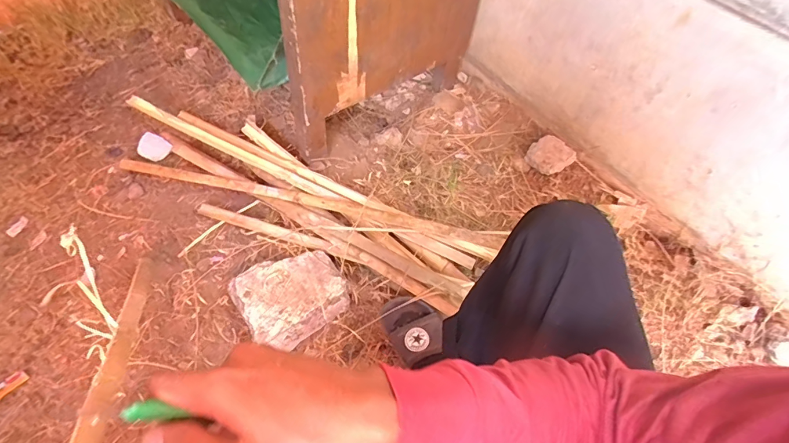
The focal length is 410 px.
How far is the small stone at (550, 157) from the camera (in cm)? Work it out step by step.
Edge pixels: (532, 143), (564, 169)
Actual span: about 10.0 cm
Apparent span = sqrt((564 - 532)^2 + (169 - 143)^2) = 41 px
Distance = focal length * actual span / apparent span = 410 * 10.0 / 41 = 100.0 cm
